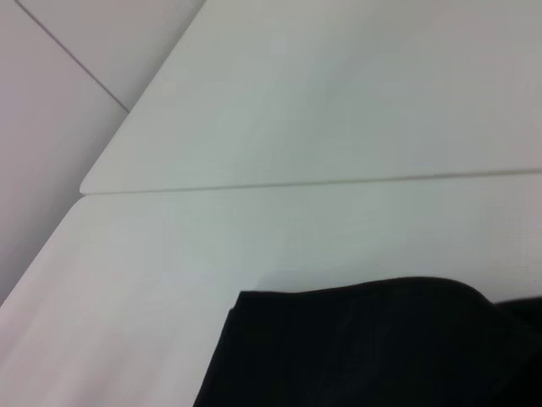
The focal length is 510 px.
- depth of the surface at [277, 387]: 34.3 cm
- farther from camera (the surface at [255, 381] vs the surface at [152, 87]): the surface at [152, 87]
- closer one (the surface at [196, 374], the surface at [109, 264]): the surface at [196, 374]
- direct distance the surface at [385, 237]–the surface at [196, 374]: 18.3 cm
- the surface at [142, 135] range from camera: 76.9 cm
